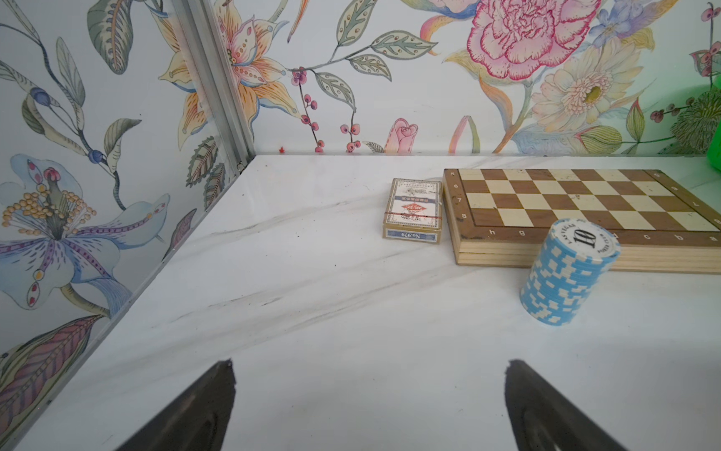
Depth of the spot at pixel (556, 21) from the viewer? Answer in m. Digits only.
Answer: 0.355
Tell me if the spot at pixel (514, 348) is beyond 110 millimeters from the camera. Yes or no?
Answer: Yes.
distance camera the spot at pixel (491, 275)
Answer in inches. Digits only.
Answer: 9.8
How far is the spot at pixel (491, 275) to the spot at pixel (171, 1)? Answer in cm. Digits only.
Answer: 48.5
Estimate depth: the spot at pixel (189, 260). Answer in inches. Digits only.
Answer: 11.4
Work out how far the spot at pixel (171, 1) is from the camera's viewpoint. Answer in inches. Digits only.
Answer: 14.2
